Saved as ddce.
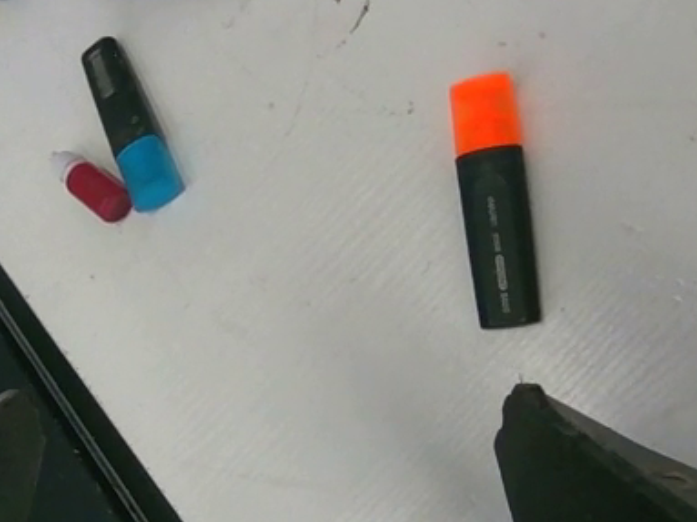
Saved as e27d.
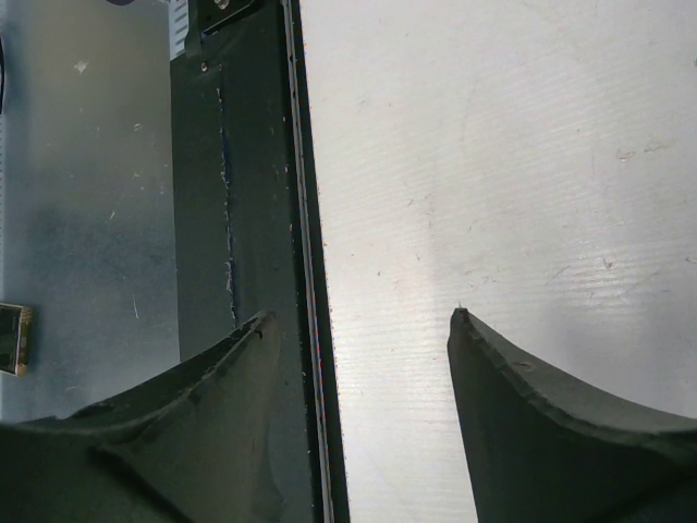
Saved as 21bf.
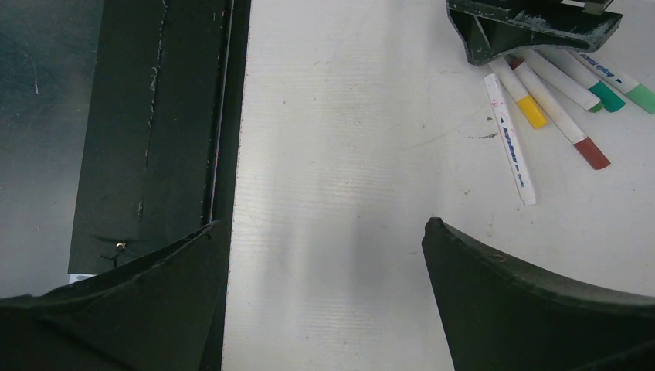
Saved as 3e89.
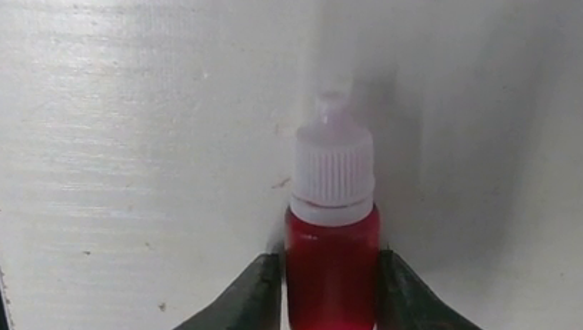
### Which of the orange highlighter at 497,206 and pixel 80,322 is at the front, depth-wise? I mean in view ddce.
Looking at the orange highlighter at 497,206 and pixel 80,322, what sits nearer the lens is the orange highlighter at 497,206.

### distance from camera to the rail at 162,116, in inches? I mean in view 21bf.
The depth of the rail at 162,116 is 12.9 inches.

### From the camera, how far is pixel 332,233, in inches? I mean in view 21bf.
Pixel 332,233 appears at a camera distance of 12.1 inches.

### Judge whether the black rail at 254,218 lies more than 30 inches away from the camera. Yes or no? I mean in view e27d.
No

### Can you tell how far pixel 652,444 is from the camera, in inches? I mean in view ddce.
Pixel 652,444 lies at roughly 11.9 inches from the camera.

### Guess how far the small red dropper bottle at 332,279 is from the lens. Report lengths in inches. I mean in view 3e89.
The z-distance from the camera to the small red dropper bottle at 332,279 is 5.1 inches.

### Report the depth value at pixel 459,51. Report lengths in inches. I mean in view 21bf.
The range from the camera to pixel 459,51 is 12.3 inches.

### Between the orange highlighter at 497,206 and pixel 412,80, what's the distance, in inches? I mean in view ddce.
A string stretched from the orange highlighter at 497,206 to pixel 412,80 would measure 3.1 inches.

